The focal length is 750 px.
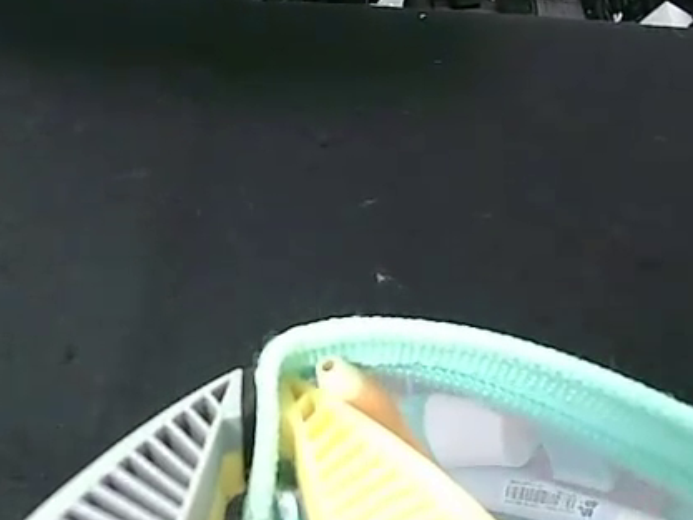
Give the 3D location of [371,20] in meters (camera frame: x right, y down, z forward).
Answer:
(0.011, -0.110, 0.351)

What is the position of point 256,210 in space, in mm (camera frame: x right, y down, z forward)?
(-37, -21, 313)

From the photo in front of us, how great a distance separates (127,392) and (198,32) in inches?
6.52

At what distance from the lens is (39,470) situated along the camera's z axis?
0.27m

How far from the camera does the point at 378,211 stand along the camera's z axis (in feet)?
1.04

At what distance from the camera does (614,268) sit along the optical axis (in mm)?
316

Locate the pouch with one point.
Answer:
[582,387]

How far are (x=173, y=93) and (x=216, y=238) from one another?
0.236 ft

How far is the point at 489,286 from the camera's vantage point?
309mm

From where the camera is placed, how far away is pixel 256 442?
0.12m

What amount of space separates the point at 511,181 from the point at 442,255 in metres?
0.05

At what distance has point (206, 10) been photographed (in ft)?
1.13

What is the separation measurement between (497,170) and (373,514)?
0.25m

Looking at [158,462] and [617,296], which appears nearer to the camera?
[158,462]

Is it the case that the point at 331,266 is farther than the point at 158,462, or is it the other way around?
the point at 331,266

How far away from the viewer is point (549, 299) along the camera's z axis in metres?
0.31

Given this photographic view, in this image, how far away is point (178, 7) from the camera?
0.34 m

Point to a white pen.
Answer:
(564, 504)
